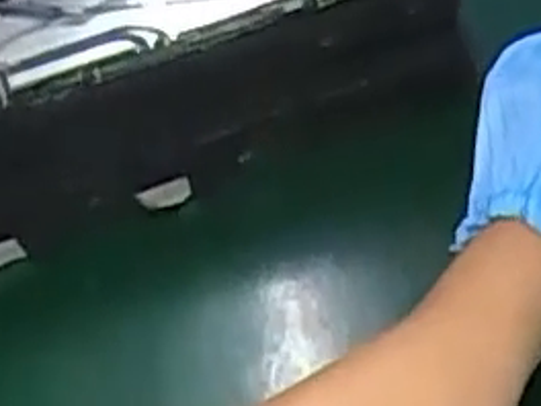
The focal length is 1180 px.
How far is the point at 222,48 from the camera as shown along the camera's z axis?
44.3 cm

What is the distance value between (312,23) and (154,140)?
0.080m

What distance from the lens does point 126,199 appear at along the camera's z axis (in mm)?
488

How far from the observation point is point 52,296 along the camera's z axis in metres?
0.510

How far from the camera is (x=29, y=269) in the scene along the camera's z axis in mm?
498

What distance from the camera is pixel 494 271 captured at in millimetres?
357

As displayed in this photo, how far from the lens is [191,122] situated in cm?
46.4

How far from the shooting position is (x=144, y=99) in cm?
45.0

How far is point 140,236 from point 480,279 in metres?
0.187

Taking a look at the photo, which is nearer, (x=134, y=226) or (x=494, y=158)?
(x=494, y=158)

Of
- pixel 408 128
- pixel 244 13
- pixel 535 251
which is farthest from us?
pixel 408 128

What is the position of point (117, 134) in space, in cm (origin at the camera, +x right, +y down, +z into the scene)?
(-5.9, -2.7, 46.1)

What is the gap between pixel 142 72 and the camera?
17.41 inches

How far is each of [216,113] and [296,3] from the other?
0.180ft

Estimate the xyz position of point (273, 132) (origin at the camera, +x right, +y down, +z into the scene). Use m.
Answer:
(0.001, -0.029, 0.477)

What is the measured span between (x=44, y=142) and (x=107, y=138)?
0.95 inches

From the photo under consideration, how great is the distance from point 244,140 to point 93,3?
83 millimetres

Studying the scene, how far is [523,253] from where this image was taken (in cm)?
35.5

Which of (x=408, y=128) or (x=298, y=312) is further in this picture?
(x=408, y=128)

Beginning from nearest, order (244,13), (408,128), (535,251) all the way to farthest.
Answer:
1. (535,251)
2. (244,13)
3. (408,128)

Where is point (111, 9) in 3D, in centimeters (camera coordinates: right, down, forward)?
(-6.4, -7.8, 47.5)

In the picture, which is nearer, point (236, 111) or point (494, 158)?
point (494, 158)

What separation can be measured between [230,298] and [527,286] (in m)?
0.210
